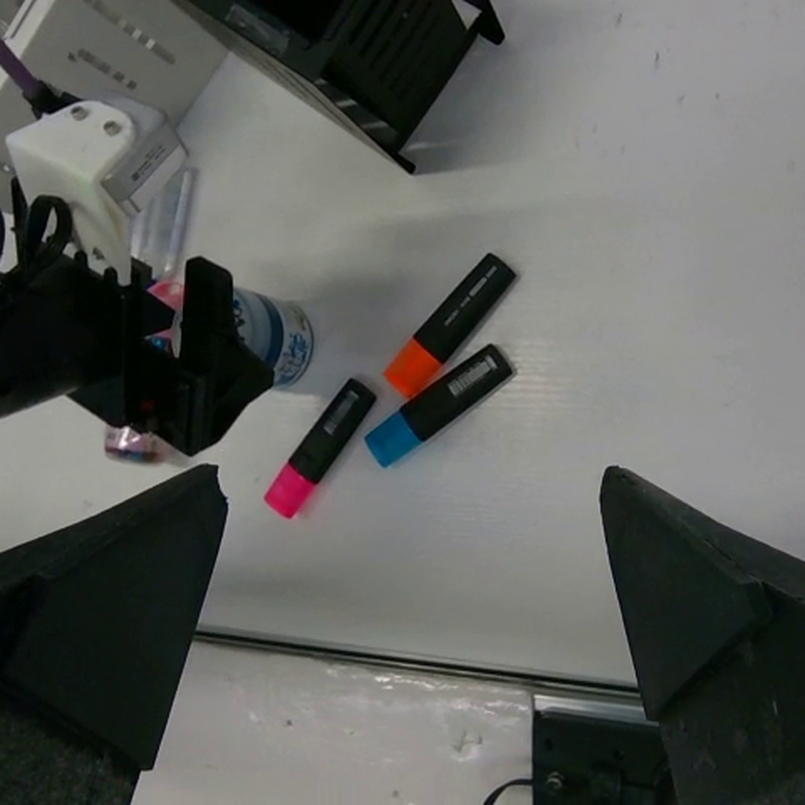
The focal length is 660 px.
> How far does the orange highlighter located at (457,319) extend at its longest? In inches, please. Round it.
4 inches
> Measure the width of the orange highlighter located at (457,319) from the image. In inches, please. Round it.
1 inch
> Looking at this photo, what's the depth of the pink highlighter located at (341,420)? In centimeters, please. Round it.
44 centimeters
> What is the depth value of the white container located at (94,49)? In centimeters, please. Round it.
42 centimeters
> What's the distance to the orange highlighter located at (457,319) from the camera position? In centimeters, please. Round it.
41 centimeters
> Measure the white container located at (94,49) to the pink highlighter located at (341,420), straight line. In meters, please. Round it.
0.29 meters
